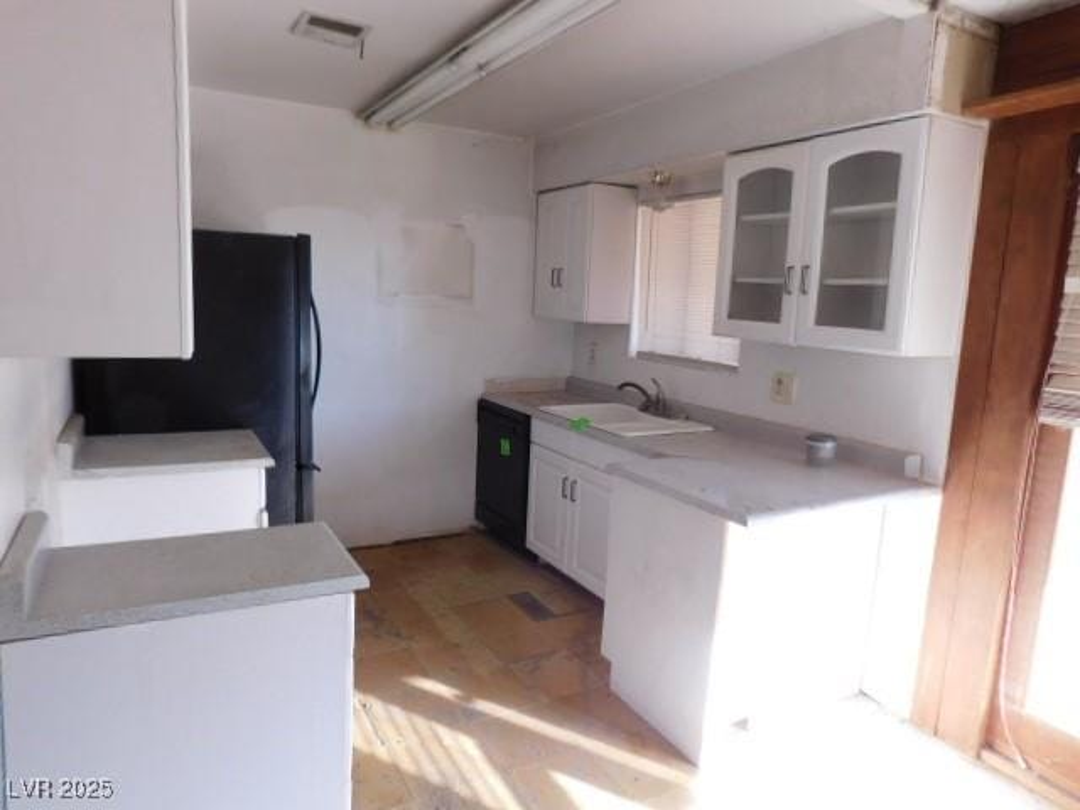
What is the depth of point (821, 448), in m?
2.51
